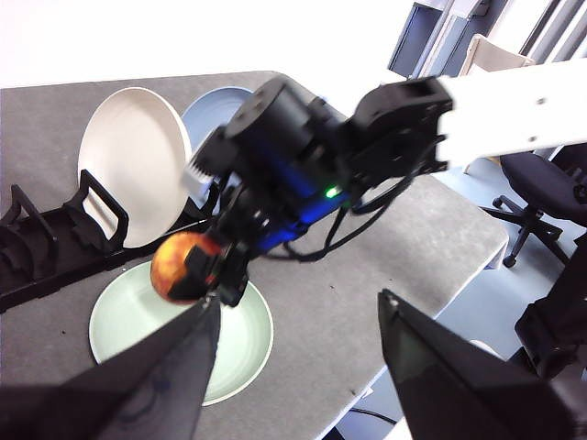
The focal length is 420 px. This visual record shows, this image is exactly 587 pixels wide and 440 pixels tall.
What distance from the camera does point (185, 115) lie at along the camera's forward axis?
0.652 m

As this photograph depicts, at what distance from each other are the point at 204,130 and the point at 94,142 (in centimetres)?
16.0

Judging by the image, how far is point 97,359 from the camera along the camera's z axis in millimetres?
413

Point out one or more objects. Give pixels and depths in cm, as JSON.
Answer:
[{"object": "apple", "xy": [182, 266], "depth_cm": 32.5}, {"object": "cream-white plate", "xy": [133, 160], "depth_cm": 55.3}]

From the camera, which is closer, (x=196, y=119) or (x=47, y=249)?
(x=47, y=249)

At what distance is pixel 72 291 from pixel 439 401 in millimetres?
502

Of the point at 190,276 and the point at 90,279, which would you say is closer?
the point at 190,276

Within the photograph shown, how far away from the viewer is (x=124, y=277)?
1.629 feet

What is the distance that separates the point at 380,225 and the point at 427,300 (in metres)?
0.171

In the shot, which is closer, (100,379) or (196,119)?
(100,379)

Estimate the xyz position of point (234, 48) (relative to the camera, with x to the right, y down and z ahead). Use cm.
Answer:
(-16.3, -42.7, 103.5)

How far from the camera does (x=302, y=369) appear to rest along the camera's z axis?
502 millimetres

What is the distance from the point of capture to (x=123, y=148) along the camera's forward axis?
1.834 feet

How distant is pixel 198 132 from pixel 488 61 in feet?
6.994

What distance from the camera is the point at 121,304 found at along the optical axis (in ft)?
1.595

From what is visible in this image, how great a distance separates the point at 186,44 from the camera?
945 millimetres

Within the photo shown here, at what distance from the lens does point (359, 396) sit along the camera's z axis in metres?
0.499

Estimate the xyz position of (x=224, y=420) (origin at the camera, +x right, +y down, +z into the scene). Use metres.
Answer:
(-0.078, 0.206, 0.432)
